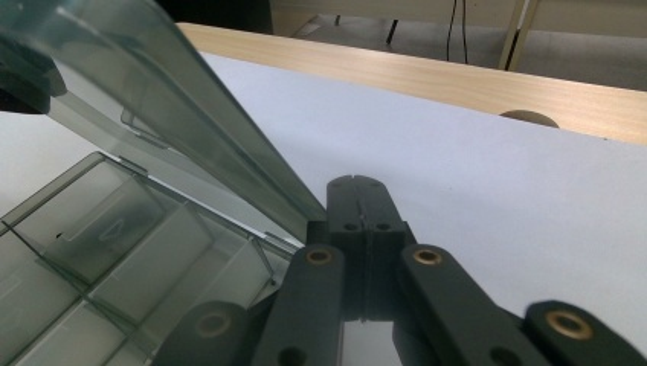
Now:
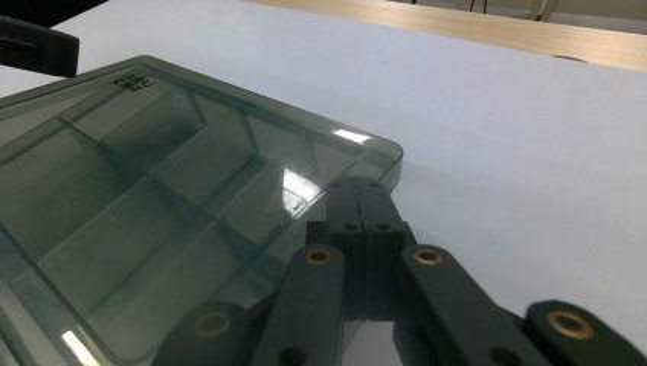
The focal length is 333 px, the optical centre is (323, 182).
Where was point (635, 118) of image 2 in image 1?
[589, 191]
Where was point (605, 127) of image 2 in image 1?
[560, 202]
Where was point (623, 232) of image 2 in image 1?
hidden
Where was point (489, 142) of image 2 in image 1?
[447, 222]
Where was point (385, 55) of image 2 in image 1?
[350, 119]
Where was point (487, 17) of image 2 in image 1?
[454, 66]
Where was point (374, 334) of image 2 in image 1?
out of view
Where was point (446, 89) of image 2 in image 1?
[408, 158]
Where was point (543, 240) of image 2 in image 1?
hidden
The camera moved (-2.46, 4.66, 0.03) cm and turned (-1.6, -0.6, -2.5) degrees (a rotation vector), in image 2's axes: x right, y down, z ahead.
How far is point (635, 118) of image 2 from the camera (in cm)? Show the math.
Same point in image 1: (589, 191)
Lens distortion: small
Without the rotation = (589, 191) rotated by (1.6, 0.6, 2.5) degrees = (594, 193)
Disparity in y = 193 - 118 = 75 px
Pixels from centre = 193 - 182 = 11 px
Depth = (focal length · move down - pixels from centre · move ahead) / disparity = (333 · 4.66 - 11 · 0.03) / 75 = (1551.78 - 0.33) / 75 = 1551.45 / 75 = 20.7 cm
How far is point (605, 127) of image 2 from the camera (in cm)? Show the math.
Same point in image 1: (560, 202)
Lens distortion: small
Without the rotation = (560, 202) rotated by (1.6, 0.6, 2.5) degrees = (564, 203)
Disparity in y = 203 - 127 = 76 px
Pixels from centre = 203 - 182 = 21 px
Depth = (focal length · move down - pixels from centre · move ahead) / disparity = (333 · 4.66 - 21 · 0.03) / 76 = (1551.78 - 0.63) / 76 = 1551.15 / 76 = 20.4 cm
